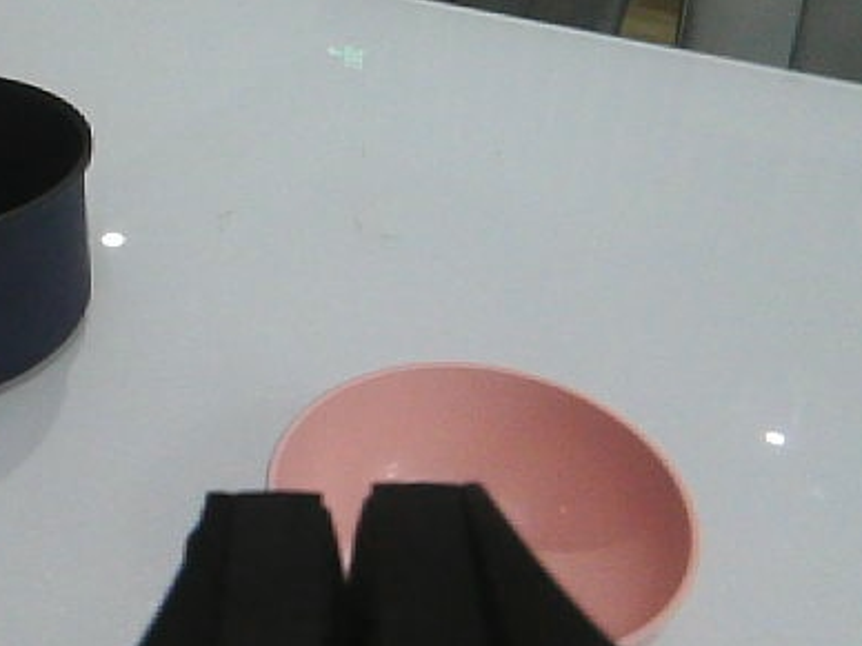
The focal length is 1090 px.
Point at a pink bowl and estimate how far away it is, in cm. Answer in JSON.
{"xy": [589, 498], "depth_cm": 39.1}
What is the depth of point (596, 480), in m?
0.389
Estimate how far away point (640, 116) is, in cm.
75.5
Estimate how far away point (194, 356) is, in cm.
49.7
